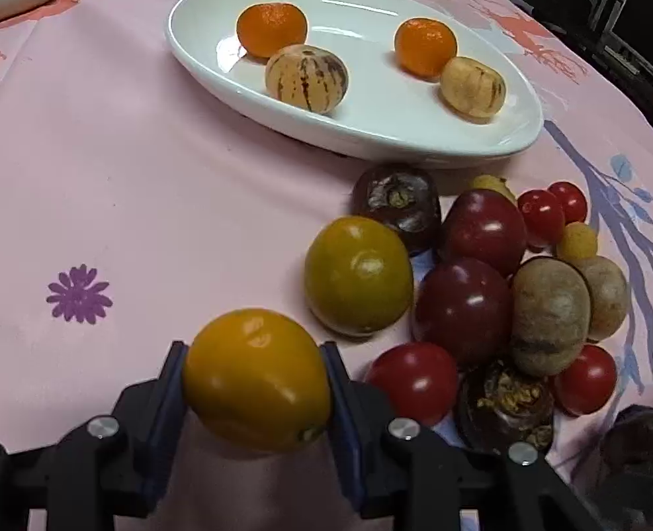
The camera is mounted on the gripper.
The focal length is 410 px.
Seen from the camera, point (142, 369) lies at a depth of 5 inches.
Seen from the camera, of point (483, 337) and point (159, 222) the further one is point (159, 222).
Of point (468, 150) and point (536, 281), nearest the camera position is point (536, 281).
